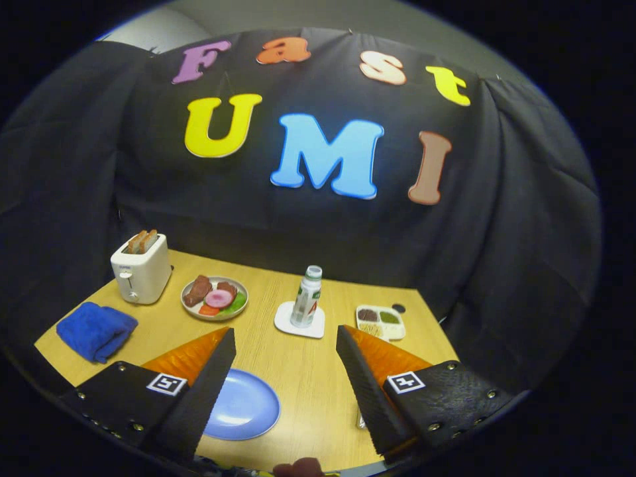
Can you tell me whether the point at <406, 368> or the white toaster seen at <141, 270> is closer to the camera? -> the point at <406, 368>
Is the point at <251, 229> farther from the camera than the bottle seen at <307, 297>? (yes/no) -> yes
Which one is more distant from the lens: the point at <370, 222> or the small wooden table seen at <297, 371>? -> the point at <370, 222>
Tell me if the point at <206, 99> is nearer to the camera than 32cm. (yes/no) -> no
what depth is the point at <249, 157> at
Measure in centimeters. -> 64.0cm
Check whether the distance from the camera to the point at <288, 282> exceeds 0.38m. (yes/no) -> yes
